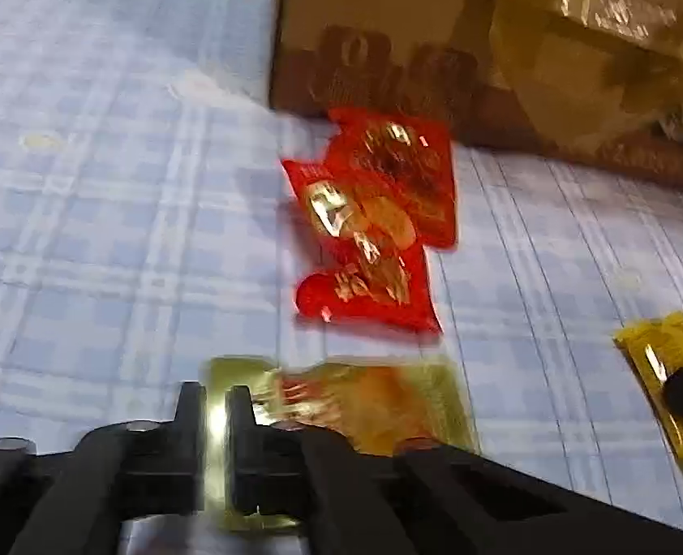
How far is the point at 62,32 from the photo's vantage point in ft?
1.099

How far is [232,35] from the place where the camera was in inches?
14.39

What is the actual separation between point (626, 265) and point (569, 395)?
0.325 ft

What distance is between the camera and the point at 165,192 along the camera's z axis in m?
0.247

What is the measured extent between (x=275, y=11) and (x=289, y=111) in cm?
5.6

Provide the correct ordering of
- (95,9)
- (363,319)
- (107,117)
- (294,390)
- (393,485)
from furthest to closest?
1. (95,9)
2. (107,117)
3. (363,319)
4. (294,390)
5. (393,485)

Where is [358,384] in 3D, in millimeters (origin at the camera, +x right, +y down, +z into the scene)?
(6, 34, 189)

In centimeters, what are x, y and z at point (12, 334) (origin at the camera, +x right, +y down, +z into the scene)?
(-11.1, 2.1, 18.1)

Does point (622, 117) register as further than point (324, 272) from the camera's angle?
Yes

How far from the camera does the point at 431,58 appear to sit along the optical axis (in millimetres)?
283

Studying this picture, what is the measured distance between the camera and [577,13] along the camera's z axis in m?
0.257

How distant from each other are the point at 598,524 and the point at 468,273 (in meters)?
0.183

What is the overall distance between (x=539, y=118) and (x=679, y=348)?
0.130m

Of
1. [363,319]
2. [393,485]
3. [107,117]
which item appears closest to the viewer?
[393,485]

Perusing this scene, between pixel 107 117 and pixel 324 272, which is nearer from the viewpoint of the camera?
pixel 324 272

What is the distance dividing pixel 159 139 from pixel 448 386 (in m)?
0.176

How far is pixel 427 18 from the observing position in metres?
0.267

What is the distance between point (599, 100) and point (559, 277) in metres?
0.096

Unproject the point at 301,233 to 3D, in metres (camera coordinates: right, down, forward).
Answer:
(-0.016, -0.018, 0.246)

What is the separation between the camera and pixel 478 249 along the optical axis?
0.264 m

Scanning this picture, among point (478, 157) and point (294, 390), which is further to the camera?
point (478, 157)

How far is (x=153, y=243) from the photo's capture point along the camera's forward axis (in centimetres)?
22.5

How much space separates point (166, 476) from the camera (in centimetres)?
9.1
